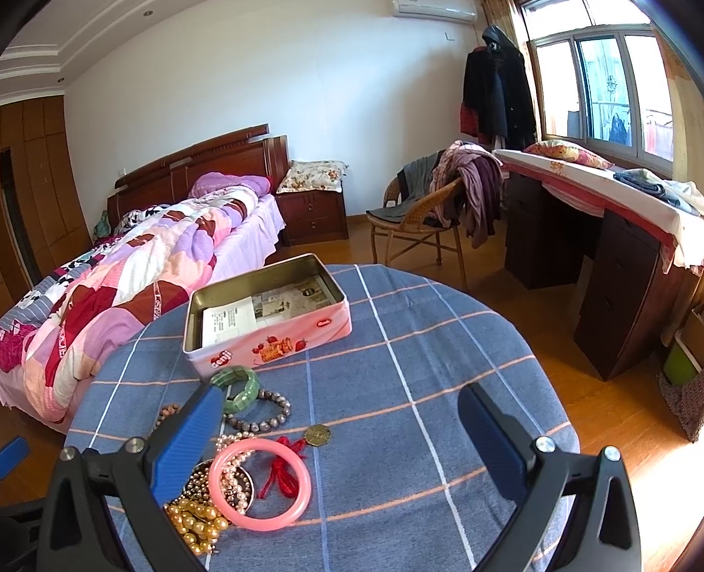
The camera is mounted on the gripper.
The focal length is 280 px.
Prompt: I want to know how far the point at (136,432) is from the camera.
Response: 0.21 metres

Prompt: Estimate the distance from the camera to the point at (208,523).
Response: 0.13 metres

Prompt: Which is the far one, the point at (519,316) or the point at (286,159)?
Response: the point at (286,159)

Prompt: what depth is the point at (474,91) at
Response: 1.63 metres

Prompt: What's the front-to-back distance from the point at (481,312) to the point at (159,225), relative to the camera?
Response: 0.99 metres

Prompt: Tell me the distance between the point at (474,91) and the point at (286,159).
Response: 1.62 metres

